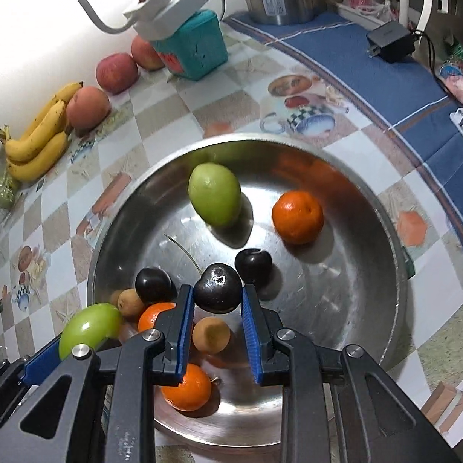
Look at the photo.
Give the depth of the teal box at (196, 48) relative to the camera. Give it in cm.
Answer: 22.1 cm.
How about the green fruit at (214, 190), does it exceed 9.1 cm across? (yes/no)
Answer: No.
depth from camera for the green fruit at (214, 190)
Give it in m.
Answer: 0.161 m.
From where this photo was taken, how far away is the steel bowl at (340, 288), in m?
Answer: 0.143 m.
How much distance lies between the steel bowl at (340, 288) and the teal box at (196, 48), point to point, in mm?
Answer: 301 mm.
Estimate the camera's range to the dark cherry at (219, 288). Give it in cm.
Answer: 11.6 cm.
